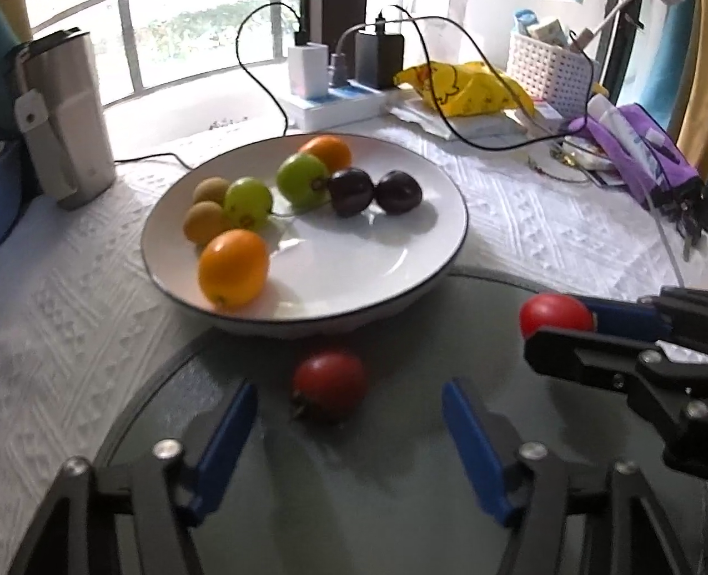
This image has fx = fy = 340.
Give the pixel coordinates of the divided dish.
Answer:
This image doesn't seem to have a divided dish in it.
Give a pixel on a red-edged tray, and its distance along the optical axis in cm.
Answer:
I don't see any red-edged tray in this image.
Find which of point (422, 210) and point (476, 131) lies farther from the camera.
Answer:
Point (476, 131)
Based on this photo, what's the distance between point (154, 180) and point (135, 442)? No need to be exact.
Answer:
22 centimetres
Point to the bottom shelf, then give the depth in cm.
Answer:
I don't see the bottom shelf anywhere in the frame.
